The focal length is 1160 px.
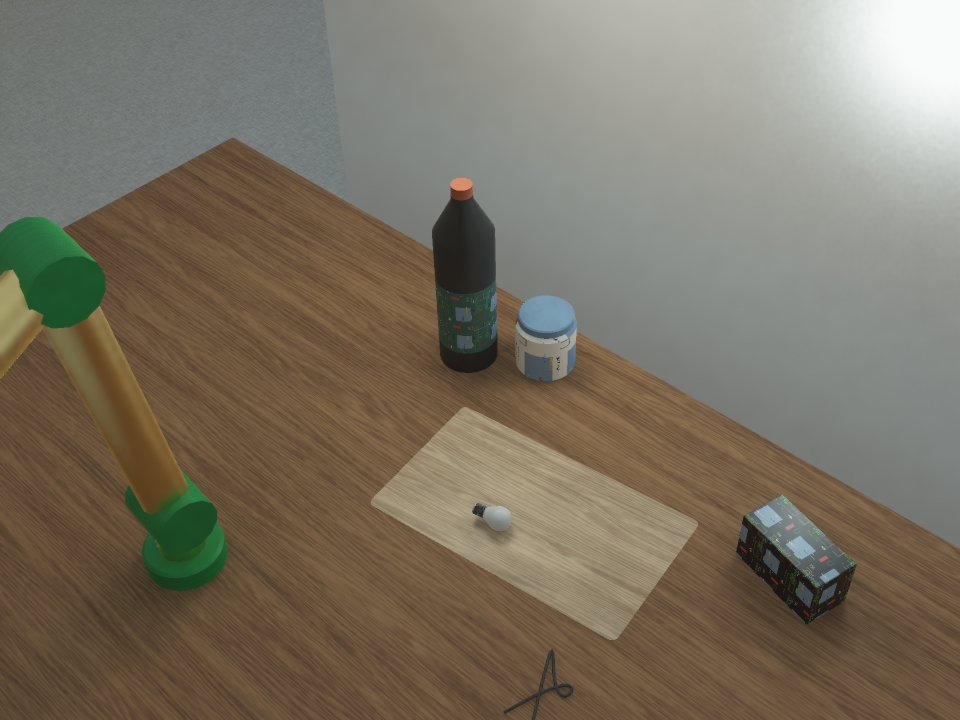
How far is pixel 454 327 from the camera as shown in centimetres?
168.1

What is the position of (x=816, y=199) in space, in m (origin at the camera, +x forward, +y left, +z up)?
(1.688, -0.490, 0.234)

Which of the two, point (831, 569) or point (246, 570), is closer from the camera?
point (831, 569)

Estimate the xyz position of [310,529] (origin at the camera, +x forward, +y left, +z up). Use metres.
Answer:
(1.533, 0.224, -0.224)

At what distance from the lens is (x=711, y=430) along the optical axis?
1643mm

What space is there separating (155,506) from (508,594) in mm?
444

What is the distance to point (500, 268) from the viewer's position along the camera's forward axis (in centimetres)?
232.0

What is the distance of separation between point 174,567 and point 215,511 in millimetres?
97

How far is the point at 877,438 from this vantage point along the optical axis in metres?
1.857

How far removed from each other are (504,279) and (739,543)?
98.8 centimetres

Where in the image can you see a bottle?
(465, 282)

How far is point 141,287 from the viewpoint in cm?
190.5

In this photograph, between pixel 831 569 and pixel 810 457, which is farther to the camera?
pixel 810 457

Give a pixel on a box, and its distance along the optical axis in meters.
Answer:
(795, 559), 1.385 meters

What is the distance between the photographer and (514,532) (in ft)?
4.988

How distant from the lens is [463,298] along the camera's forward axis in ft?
5.375

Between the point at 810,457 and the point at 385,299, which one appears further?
the point at 810,457

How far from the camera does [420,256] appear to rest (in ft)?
6.382

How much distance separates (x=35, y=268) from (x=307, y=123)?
2.427 meters
